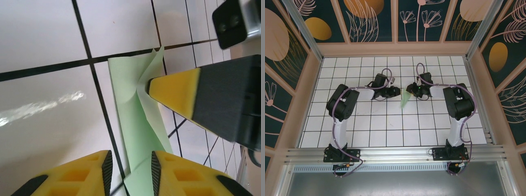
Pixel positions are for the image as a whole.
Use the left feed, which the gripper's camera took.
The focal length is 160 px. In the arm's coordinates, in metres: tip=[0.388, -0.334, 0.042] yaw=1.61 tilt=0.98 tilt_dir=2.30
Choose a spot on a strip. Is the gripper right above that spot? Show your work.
Strip: pixel (134, 118)
Where the gripper would land: (97, 149)
Error right in the image: about 0.040 m
Error up in the image: about 0.021 m
Image right, in the arm's axes = (cos(yaw), sin(yaw)) = (cos(1.61), sin(1.61)) = (-0.039, 0.999)
Image up, in the arm's axes = (-sin(yaw), cos(yaw)) = (-0.999, -0.039)
Move = error right * image right + error up * image up = 0.040 * (-0.039, 0.999) + 0.021 * (-0.999, -0.039) = (-0.023, 0.039) m
New position = tip + move = (0.388, -0.334) + (-0.023, 0.039) = (0.365, -0.295) m
Distance to move = sqrt((-0.023)^2 + 0.039^2) = 0.045 m
Lined up (within 0.02 m)? 0.045 >= 0.02, so no
